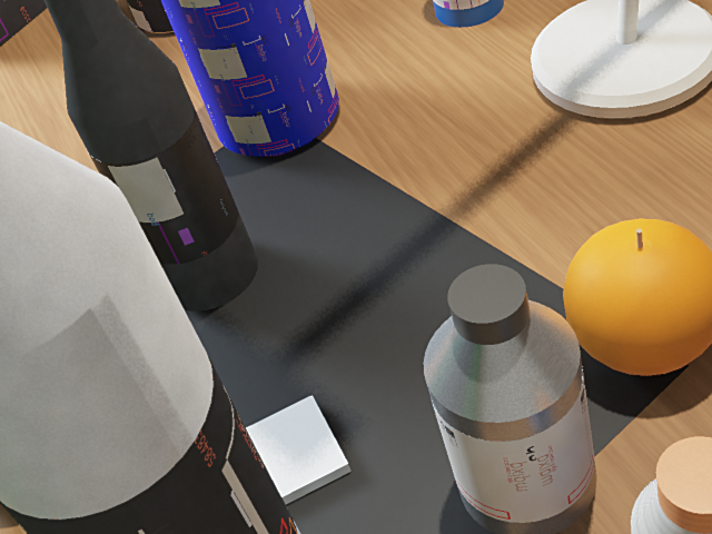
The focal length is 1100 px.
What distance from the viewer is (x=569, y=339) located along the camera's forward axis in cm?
43.8

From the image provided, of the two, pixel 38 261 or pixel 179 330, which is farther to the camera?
pixel 179 330

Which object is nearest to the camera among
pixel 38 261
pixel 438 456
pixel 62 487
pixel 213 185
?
pixel 38 261

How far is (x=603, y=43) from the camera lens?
0.689 metres

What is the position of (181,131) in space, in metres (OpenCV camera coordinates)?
(-0.088, -0.069, 0.558)

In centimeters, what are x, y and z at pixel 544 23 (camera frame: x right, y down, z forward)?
(12.8, -16.5, 74.8)

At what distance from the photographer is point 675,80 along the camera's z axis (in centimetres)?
65.0

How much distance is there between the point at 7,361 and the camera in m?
0.305

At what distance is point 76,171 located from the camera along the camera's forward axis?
0.328 metres

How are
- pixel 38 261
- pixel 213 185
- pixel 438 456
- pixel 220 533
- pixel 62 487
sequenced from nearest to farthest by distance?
pixel 38 261
pixel 62 487
pixel 220 533
pixel 438 456
pixel 213 185

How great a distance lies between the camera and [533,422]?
427 millimetres

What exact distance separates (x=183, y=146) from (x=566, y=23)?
11.31 inches

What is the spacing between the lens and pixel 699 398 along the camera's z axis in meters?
0.518

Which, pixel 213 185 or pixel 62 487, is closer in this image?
pixel 62 487

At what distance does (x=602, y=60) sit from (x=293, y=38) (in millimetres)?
191

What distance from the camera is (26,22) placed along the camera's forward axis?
90.9cm

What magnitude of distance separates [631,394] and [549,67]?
244 millimetres

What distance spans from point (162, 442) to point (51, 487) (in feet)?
0.122

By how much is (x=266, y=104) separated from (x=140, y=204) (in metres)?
0.137

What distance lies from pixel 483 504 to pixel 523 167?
244 millimetres

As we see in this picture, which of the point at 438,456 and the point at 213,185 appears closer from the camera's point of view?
the point at 438,456

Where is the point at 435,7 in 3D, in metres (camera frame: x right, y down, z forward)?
(0.056, -0.183, 0.773)

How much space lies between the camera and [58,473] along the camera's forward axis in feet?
1.123
